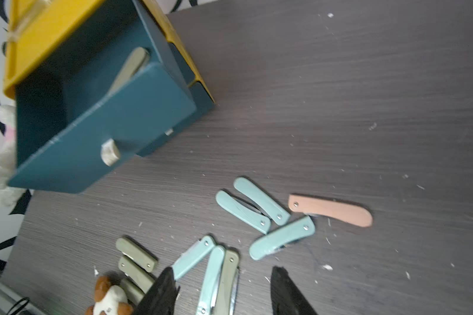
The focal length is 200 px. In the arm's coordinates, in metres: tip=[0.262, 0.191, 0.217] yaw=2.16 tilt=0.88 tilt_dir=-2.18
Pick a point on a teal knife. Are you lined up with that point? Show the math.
Teal knife: at (301, 229)
Where the gripper would land if it went straight down: (289, 252)
Offset right in the picture ~ 0.019 m
Offset up in the picture ~ 0.029 m
Picture right, in the arm's axes = (cos(yaw), sin(yaw)) = (cos(2.16), sin(2.16)) = (-0.556, 0.831)
Picture up, in the arm's axes = (-sin(yaw), cos(yaw)) = (-0.831, -0.556)
Move = offset right * picture right + offset up * picture up = 0.019 * (-0.556, 0.831) + 0.029 * (-0.831, -0.556) = (-0.035, 0.000) m
Target = tip + move = (0.262, 0.191) + (-0.035, 0.000) = (0.227, 0.191) m
Distance to move = sqrt((-0.035)**2 + 0.000**2) = 0.035 m
Lined up (within 0.02 m)? 0.035 >= 0.02, so no
